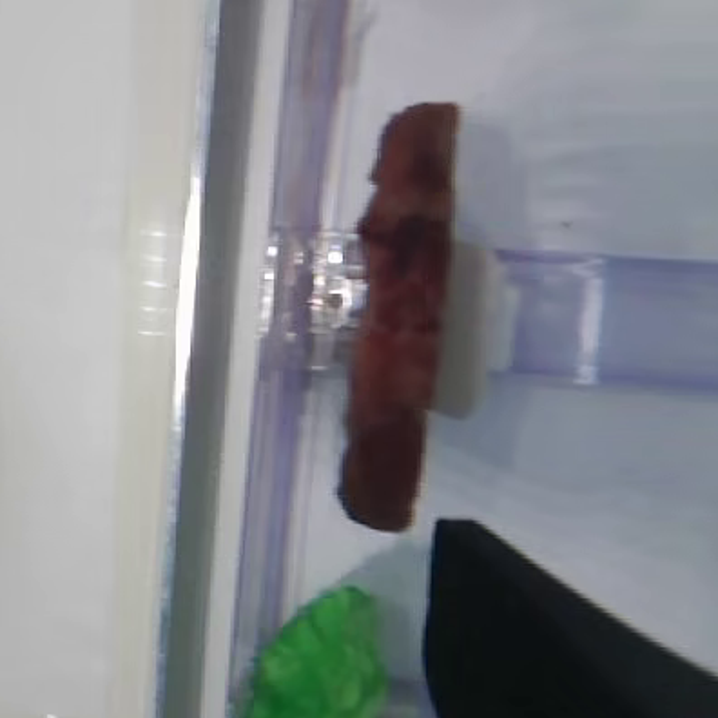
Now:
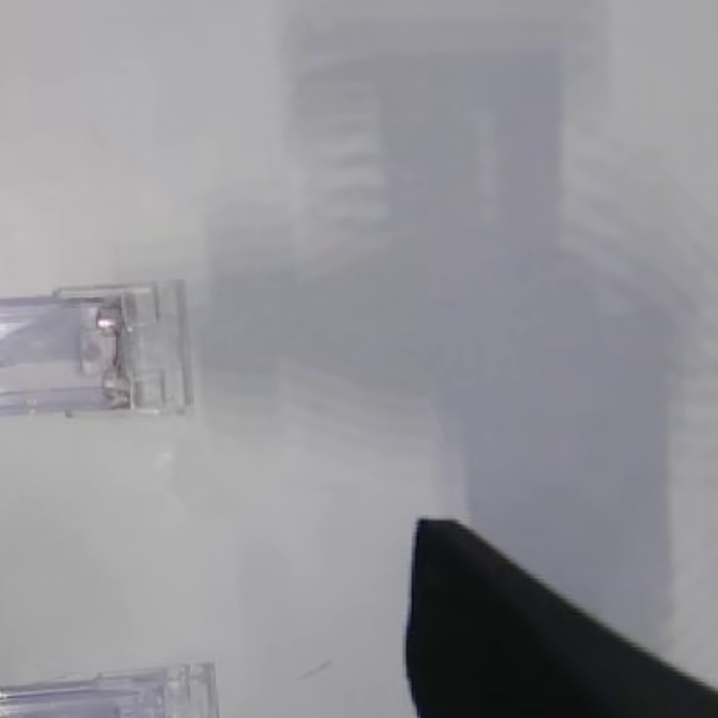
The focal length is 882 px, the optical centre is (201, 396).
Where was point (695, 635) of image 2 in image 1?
out of view
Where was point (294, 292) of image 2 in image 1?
out of view
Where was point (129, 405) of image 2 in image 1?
out of view
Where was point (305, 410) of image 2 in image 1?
out of view
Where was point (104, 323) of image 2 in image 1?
out of view
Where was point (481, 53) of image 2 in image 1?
out of view
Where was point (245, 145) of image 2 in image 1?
out of view
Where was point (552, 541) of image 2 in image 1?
out of view
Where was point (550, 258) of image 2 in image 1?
out of view
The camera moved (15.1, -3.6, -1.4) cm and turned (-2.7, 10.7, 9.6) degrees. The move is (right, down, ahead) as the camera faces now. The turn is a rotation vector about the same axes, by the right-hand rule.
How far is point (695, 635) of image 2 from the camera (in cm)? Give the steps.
Match in image 1: out of view, so can't triangulate
Depth ≈ 28.6 cm
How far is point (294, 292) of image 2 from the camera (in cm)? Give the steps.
Match in image 1: out of view, so can't triangulate
Depth ≈ 25.9 cm
